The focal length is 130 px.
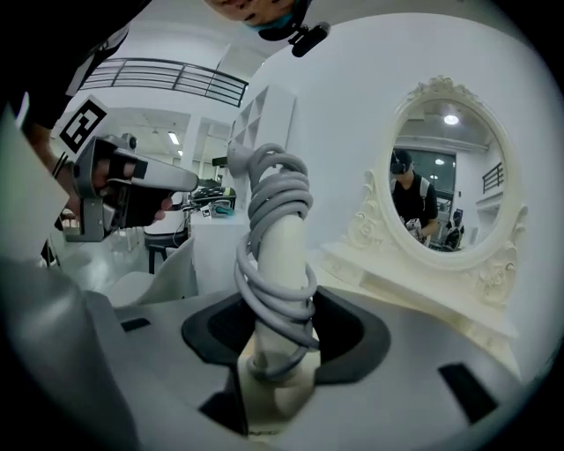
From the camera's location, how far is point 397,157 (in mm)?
389

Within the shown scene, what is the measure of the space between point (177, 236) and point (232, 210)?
128.3 centimetres

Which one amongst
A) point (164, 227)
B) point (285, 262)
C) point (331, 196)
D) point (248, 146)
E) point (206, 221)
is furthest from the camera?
point (164, 227)

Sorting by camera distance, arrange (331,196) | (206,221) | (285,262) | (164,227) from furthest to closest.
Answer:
1. (164,227)
2. (206,221)
3. (331,196)
4. (285,262)

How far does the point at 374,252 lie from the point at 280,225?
0.494m

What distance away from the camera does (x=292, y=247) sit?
0.310 ft

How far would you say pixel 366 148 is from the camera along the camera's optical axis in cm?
49.7

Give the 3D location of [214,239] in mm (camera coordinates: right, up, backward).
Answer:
(-490, -116, -851)

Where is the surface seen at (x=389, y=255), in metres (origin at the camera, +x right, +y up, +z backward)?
(0.368, -0.116, -0.397)

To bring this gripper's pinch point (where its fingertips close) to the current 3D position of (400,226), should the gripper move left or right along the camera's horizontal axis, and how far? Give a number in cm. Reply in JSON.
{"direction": "right", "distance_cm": 39.6}

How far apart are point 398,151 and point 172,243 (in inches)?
98.05

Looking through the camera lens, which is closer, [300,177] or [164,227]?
[300,177]

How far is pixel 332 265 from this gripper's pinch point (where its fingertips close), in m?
0.402

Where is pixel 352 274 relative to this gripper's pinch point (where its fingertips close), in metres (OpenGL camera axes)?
(0.228, -0.120, -0.293)

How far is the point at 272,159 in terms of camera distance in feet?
0.326

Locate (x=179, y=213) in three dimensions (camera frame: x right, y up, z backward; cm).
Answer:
(-153.3, 12.6, -162.1)

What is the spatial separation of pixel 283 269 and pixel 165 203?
0.566ft

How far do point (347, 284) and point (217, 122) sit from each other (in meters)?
3.531

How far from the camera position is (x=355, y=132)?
0.527m

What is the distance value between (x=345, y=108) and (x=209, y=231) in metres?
1.099

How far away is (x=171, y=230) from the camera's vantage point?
62.61 inches

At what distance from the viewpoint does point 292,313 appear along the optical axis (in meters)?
0.076

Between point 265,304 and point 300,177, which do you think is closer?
point 265,304

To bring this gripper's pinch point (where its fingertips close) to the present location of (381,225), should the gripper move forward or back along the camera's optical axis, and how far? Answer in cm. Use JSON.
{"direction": "forward", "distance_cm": 31.4}

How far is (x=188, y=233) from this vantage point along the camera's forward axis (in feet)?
5.726

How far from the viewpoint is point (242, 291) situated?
8.1cm

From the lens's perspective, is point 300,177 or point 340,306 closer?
point 340,306
